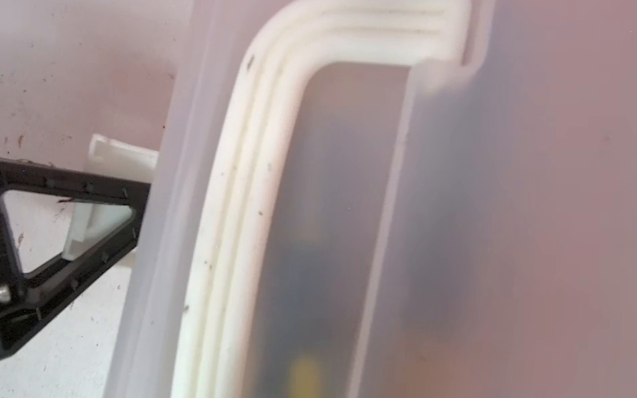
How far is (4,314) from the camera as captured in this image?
136 mm

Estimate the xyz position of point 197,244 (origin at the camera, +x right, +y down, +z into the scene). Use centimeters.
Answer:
(-3.2, 1.1, 11.3)

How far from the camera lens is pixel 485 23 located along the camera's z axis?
0.11 metres

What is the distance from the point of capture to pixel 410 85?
0.11 m

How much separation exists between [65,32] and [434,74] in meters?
0.27

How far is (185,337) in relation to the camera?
0.360 ft

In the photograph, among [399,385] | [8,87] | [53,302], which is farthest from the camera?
[8,87]

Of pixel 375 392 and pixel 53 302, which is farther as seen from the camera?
pixel 53 302

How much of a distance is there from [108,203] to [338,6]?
0.11 metres

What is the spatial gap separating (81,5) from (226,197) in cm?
25.2

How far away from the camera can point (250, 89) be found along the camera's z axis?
0.377 ft

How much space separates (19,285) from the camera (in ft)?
0.47

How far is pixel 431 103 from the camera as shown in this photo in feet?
0.37

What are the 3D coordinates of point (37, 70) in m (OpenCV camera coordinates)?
(-0.193, -0.083, 0.284)

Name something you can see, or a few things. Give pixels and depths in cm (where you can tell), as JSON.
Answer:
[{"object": "white handle", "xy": [241, 194], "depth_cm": 11.3}, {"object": "white latch", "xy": [116, 154]}]

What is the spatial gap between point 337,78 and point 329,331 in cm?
6.1

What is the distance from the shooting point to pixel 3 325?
0.14 metres

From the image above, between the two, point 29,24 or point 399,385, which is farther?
point 29,24
